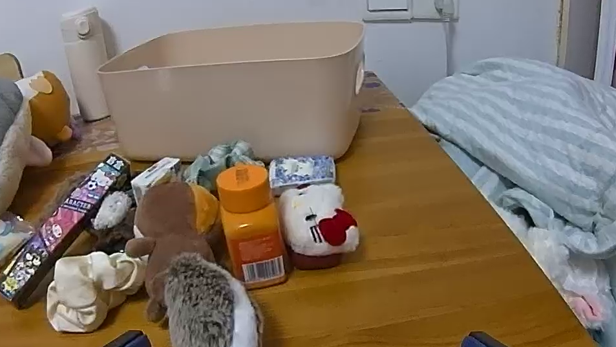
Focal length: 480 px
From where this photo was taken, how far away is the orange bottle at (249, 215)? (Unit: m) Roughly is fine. 0.33m or so.
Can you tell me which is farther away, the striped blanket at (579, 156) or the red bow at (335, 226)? The striped blanket.
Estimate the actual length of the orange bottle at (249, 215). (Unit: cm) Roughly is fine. 9cm, roughly.
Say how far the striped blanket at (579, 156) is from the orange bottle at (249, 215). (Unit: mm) That's roughly 375mm.
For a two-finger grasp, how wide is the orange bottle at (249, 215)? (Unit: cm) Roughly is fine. I'd estimate 4cm.
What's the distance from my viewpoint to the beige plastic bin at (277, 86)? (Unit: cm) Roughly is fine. Around 46cm.
